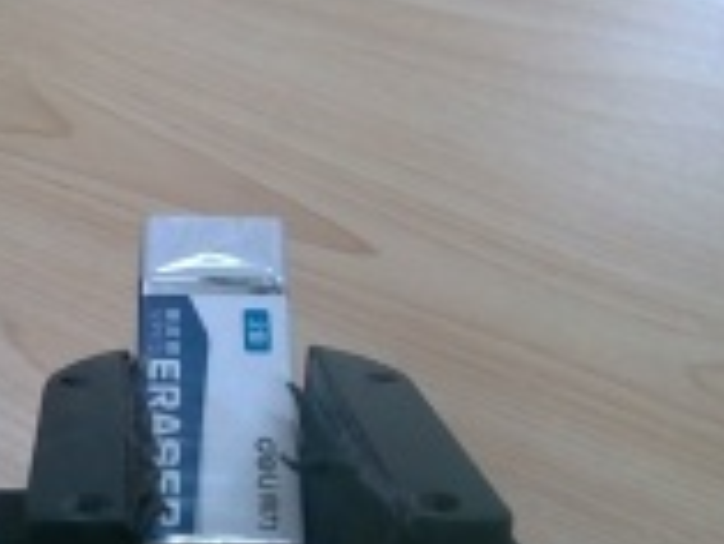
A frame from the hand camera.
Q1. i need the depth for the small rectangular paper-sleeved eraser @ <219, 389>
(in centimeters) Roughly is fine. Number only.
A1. 11

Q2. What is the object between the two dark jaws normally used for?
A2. It is used to rub out pencil marks.

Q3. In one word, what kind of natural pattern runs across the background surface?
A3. Woodgrain

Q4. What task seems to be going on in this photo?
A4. A gripper is grasping or holding a wrapped eraser over a wooden surface.

